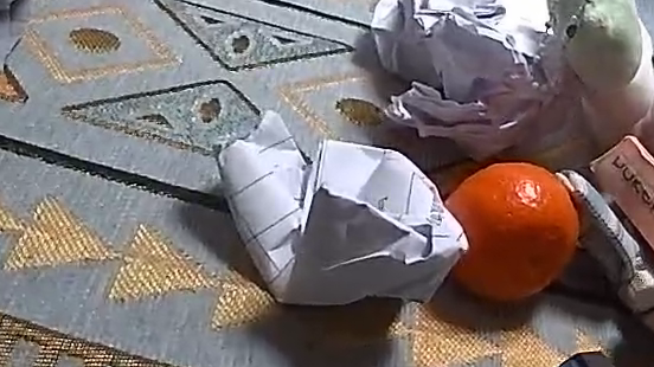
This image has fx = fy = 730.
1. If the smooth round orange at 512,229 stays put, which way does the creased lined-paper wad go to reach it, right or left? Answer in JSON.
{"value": "right"}
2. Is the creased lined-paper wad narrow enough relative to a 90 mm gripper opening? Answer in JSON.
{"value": true}
